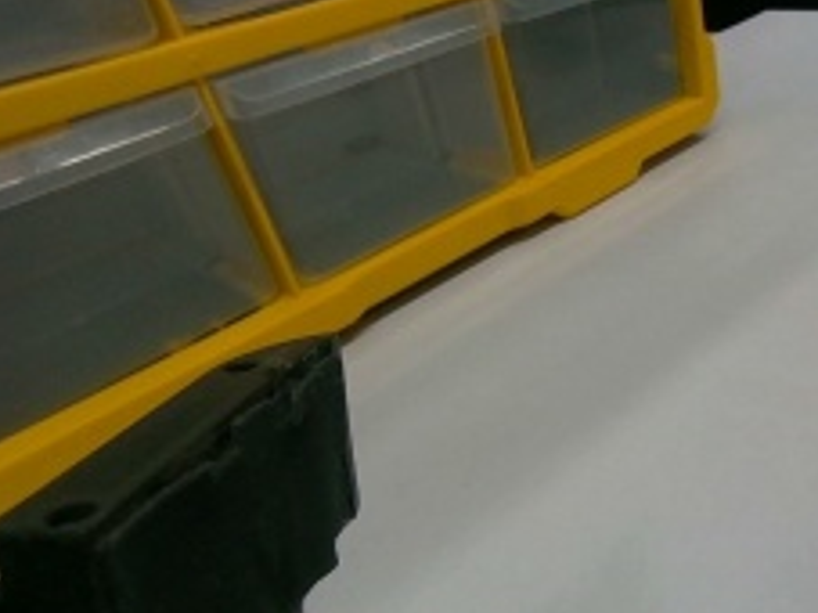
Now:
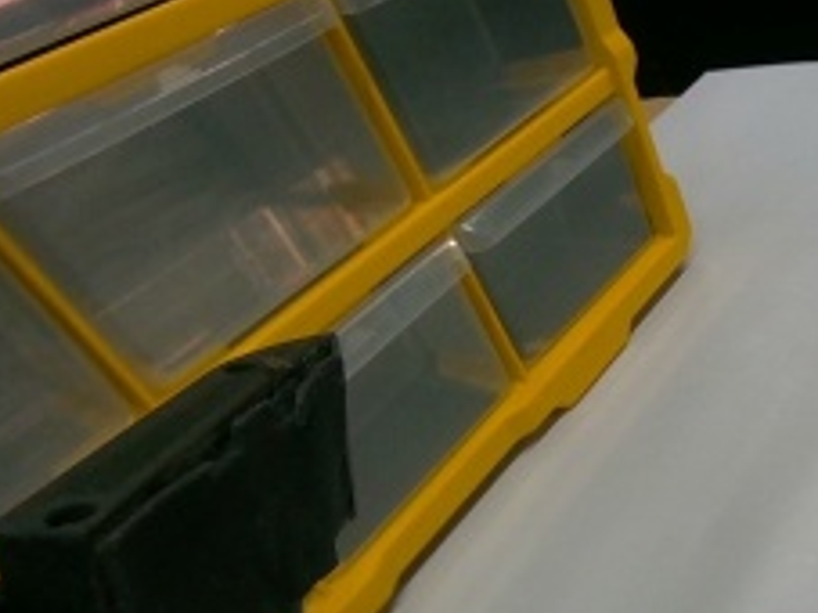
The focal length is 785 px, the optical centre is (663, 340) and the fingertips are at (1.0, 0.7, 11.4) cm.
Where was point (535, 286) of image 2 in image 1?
[558, 92]
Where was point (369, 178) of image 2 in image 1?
out of view
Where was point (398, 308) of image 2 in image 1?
[422, 40]
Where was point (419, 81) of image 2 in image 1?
out of view
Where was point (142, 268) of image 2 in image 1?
out of view
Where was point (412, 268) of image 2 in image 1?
[441, 11]
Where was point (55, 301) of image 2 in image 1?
out of view
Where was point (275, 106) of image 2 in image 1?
out of view
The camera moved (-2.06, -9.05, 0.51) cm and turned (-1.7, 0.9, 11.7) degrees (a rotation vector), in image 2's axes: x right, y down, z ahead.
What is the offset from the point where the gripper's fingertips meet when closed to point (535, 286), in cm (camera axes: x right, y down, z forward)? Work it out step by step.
Match in image 1: (558, 92)
Lens distortion: small
With the camera's turn undone = (558, 92) rotated by (1.7, -0.9, -11.7) degrees = (493, 94)
Disparity in y = 94 - 286 = -192 px
Pixels from centre = 94 - 340 = -246 px
Depth = (focal length * move down - pixels from centre * move ahead) / disparity = (785 * (-9.05) - (-246) * 0.51) / (-192) = (-7104.25 - (-125.46)) / (-192) = -6978.79 / (-192) = 36.3 cm
Right of the camera = (x - centre x) * depth / focal length = (535 - 663) * 36.3 / 785 = -5.9 cm
Down from the camera = (y - centre y) * depth / focal length = (286 - 340) * 36.3 / 785 = -2.5 cm
From the fingertips = (right, down, depth) - fingertips = (-5.9, -2.5, 36.3) - (1.0, 0.7, 11.4) = (-6.9, -3.2, 24.9) cm
If I closed now, would that point be between the fingertips? no
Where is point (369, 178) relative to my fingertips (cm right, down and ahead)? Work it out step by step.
Match in image 1: out of view, so can't triangulate
Depth by eye: about 28.8 cm
Right of the camera = (x - centre x) * depth / focal length = (369 - 663) * 28.8 / 785 = -10.8 cm
Down from the camera = (y - centre y) * depth / focal length = (178 - 340) * 28.8 / 785 = -5.9 cm
From the fingertips = (right, down, depth) - fingertips = (-10.8, -5.9, 28.8) - (1.0, 0.7, 11.4) = (-11.8, -6.6, 17.4) cm
If I closed now, would that point be between the fingertips? no
